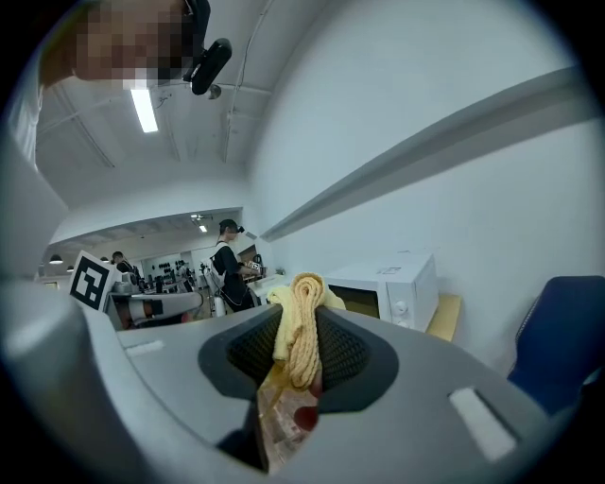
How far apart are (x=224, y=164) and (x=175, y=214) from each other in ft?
4.682

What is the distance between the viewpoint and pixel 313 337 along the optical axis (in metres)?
0.089

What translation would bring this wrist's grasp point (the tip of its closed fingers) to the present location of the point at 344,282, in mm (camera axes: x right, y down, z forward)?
(189, 134, 470)

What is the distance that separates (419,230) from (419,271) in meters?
0.369

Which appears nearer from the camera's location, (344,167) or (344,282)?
(344,282)

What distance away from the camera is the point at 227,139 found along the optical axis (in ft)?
6.705

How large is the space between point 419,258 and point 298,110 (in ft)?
4.753

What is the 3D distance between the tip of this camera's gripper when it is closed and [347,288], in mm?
535

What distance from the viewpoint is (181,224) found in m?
4.314

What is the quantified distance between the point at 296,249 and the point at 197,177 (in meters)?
2.487

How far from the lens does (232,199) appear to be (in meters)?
2.651

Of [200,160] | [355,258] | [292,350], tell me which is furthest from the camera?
[200,160]

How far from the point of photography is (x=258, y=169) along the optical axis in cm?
209.6

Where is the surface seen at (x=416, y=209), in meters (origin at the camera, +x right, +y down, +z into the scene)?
(0.598, -0.149, 0.619)

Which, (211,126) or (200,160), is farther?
(200,160)

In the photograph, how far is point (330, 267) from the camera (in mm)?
1297

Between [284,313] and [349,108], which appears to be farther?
[349,108]

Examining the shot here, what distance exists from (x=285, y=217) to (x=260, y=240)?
131.4 centimetres

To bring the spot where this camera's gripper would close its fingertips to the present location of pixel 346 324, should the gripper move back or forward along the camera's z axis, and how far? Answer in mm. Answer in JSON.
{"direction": "back", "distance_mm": 34}

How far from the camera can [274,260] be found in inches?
103.59

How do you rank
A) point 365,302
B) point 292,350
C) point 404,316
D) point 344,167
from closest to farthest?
point 292,350
point 404,316
point 365,302
point 344,167

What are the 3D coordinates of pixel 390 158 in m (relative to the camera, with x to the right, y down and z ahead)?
(0.477, -0.426, 0.631)

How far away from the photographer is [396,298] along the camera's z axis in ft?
1.222

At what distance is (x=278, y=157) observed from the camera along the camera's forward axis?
147.4cm

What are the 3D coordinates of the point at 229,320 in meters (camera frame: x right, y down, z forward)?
(-0.042, 0.048, 0.070)

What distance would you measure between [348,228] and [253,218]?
2136 millimetres

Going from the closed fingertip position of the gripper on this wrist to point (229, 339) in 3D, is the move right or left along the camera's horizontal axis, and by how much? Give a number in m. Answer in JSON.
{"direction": "left", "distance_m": 0.026}
